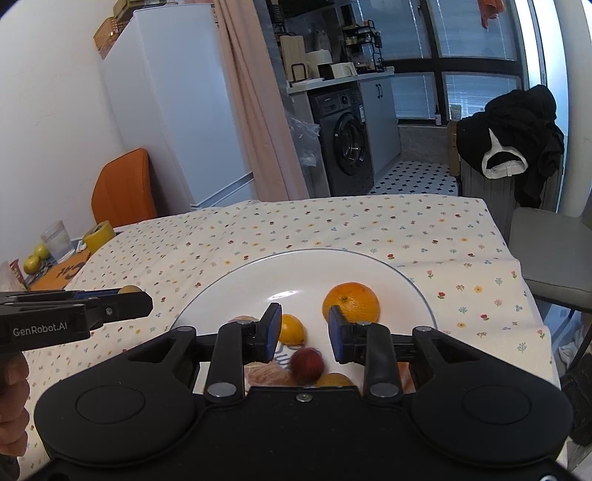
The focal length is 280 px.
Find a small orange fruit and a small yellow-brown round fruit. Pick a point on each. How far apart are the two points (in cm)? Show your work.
Small orange fruit: at (356, 299), depth ≈ 19.5 cm
Small yellow-brown round fruit: at (292, 333), depth ≈ 20.7 cm
Difference across the image ≈ 5.5 cm
Depth difference = 20.7 - 19.5 = 1.2 cm
Straight-line distance = sqrt(difference across the image^2 + depth difference^2) = sqrt(5.5^2 + 1.2^2) = 5.6 cm
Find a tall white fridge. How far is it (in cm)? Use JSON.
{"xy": [163, 70], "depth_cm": 76.7}
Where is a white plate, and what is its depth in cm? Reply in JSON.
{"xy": [296, 279], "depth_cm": 25.3}
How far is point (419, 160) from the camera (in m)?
2.429
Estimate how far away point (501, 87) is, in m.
1.617
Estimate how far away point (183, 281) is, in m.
0.329
